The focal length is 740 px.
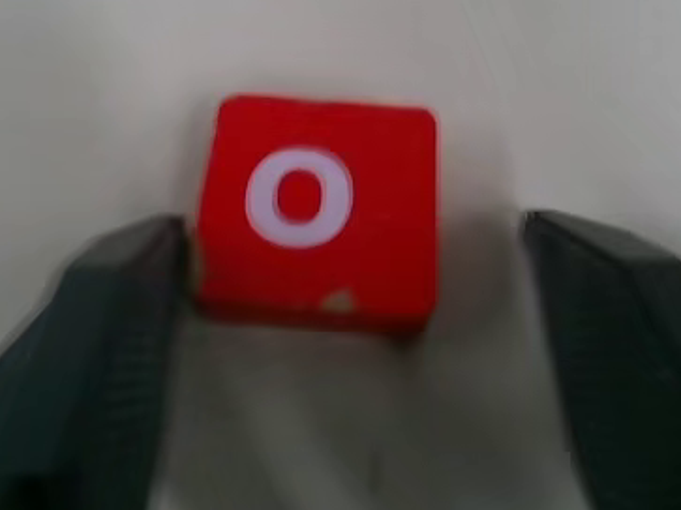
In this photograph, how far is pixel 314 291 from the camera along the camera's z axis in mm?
93

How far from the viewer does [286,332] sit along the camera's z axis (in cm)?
10.2

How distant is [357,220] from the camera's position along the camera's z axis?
0.314ft

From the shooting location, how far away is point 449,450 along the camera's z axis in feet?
0.319

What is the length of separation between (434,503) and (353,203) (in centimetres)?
3.8

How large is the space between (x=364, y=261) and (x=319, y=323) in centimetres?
1.1

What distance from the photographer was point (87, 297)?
7.2 centimetres

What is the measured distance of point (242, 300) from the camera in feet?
0.305

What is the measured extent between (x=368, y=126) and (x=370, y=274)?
0.84 inches

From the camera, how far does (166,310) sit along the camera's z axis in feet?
0.289

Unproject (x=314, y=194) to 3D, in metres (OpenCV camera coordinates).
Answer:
(-0.003, -0.008, 0.097)

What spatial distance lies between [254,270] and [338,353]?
17 mm

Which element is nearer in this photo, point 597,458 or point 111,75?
point 597,458

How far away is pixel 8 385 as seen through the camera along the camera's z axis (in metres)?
0.067

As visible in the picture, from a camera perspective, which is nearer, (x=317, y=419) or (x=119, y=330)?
(x=119, y=330)

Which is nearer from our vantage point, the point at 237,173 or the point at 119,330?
the point at 119,330

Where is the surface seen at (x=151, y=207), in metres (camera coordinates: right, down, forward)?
(-0.027, -0.007, 0.107)

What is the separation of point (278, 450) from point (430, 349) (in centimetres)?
2.4

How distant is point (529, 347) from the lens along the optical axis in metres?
0.102

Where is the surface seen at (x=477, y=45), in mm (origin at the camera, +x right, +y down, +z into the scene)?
(22, -34, 119)

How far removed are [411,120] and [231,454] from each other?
0.163ft
